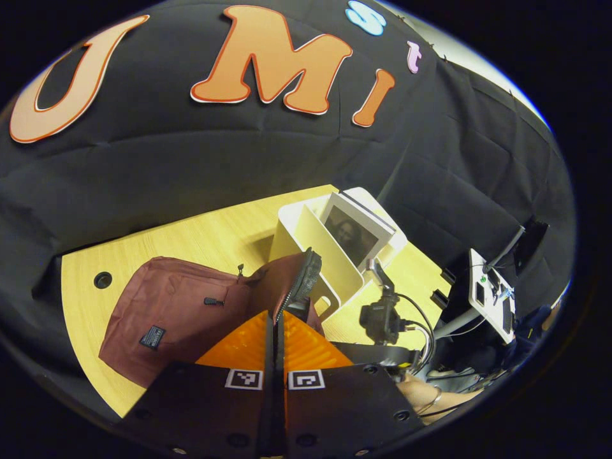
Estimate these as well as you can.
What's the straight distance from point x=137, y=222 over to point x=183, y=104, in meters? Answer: roughly 0.345 meters
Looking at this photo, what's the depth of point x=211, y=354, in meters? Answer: 0.074 meters, roughly.
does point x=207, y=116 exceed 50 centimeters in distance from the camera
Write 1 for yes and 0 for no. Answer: 0
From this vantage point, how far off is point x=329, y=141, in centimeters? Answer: I'd say 63.6 centimeters.
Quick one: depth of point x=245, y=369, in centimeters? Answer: Roughly 6.6 centimeters.
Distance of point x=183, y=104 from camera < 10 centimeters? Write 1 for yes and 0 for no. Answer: 0
